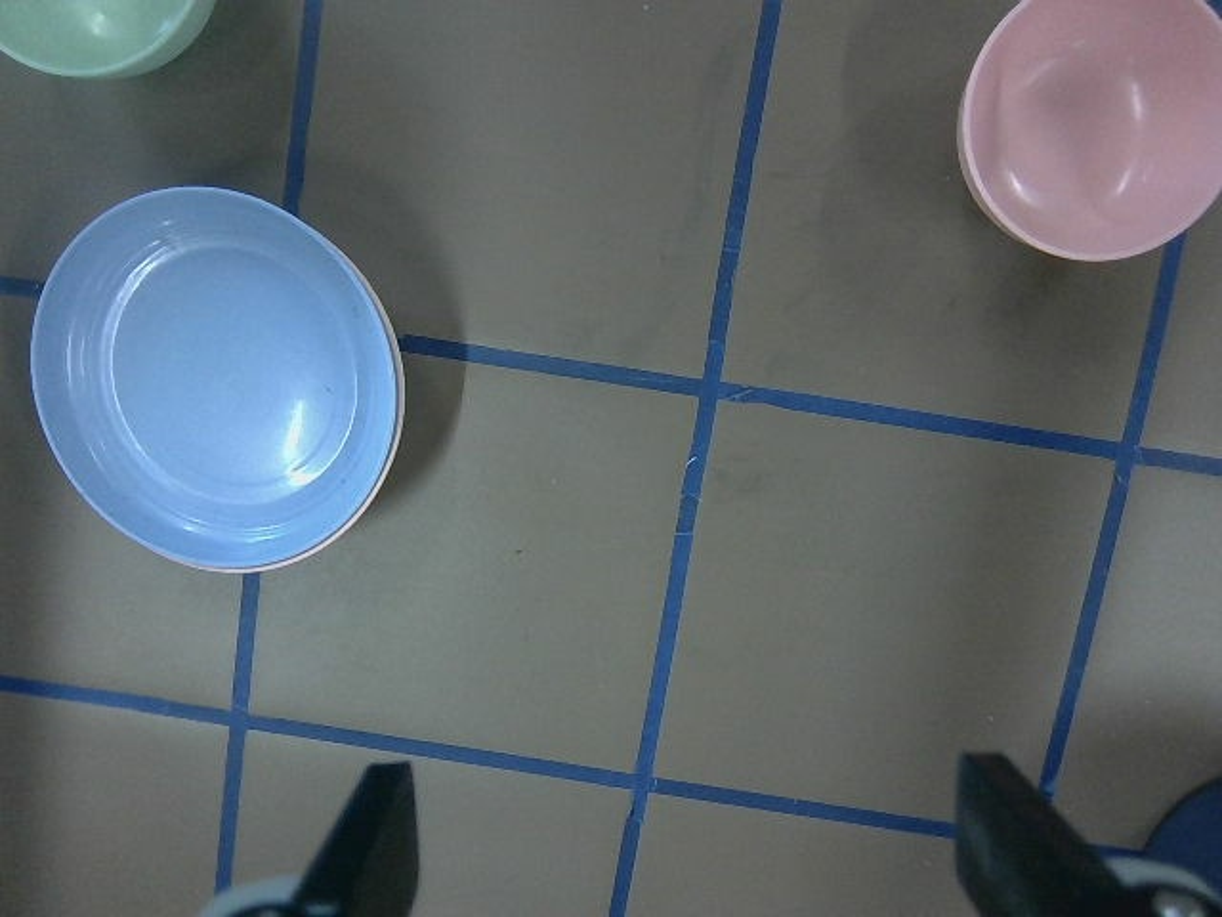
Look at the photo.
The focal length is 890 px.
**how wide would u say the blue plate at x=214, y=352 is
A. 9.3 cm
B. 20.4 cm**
B. 20.4 cm

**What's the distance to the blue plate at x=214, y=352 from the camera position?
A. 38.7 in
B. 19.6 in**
B. 19.6 in

